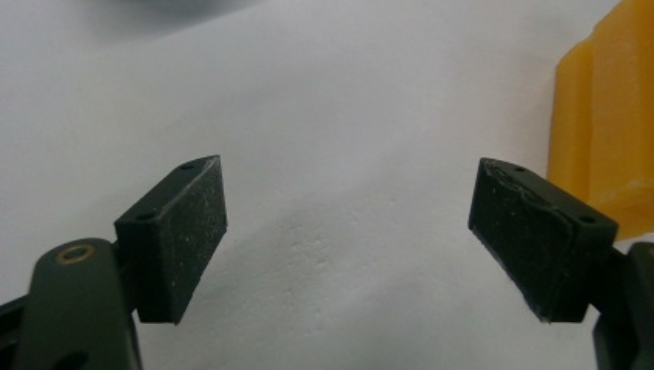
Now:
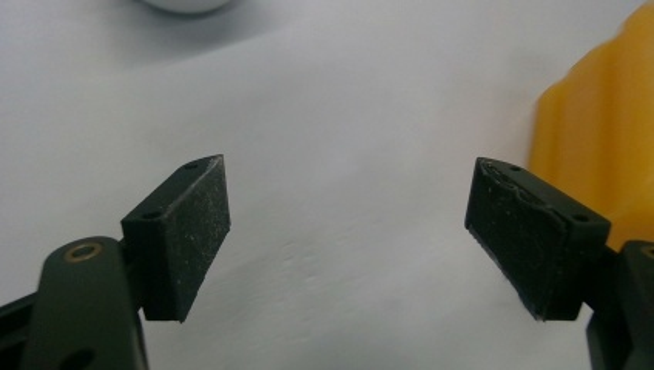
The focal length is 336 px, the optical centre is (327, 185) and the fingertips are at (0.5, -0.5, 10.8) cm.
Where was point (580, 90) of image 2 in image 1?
[612, 44]
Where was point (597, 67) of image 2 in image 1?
[630, 18]
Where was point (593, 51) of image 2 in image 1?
[620, 5]
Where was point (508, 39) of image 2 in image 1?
[521, 0]
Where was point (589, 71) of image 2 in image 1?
[623, 22]
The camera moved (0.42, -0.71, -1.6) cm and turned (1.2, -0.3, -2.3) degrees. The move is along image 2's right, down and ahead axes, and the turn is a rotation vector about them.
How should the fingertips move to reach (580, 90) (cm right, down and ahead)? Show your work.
Match in image 1: (612, 44)
Lens distortion: small
Corrected for the turn = (612, 44) rotated by (-1.2, 0.3, 2.3) degrees = (618, 63)
Parallax in x = 618 - 580 = 38 px
Pixels from centre = 618 - 327 = 291 px
Depth = (focal length · move right - pixels from centre · move ahead) / parallax = (336 · 0.42 - 291 · (-1.6)) / 38 = (141.12 - (-465.6)) / 38 = 606.72 / 38 = 16.0 cm
Right of the camera ≈ 12.2 cm
Down from the camera ≈ -4.6 cm
Offset = (right, down, depth) - fingertips = (12.2, -4.6, 16.0) - (0.5, -0.5, 10.8) = (11.7, -4.1, 5.2) cm
Between the fingers? no
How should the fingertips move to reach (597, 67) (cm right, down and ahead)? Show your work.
Match in image 1: (630, 18)
Lens distortion: small
Corrected for the turn = (630, 18) rotated by (-1.2, 0.3, 2.3) degrees = (637, 38)
Parallax in x = 637 - 597 = 40 px
Pixels from centre = 637 - 327 = 310 px
Depth = (focal length · move right - pixels from centre · move ahead) / parallax = (336 · 0.42 - 310 · (-1.6)) / 40 = (141.12 - (-496)) / 40 = 637.12 / 40 = 15.9 cm
Right of the camera ≈ 13.0 cm
Down from the camera ≈ -5.7 cm
Offset = (right, down, depth) - fingertips = (13.0, -5.7, 15.9) - (0.5, -0.5, 10.8) = (12.5, -5.2, 5.1) cm
Between the fingers? no
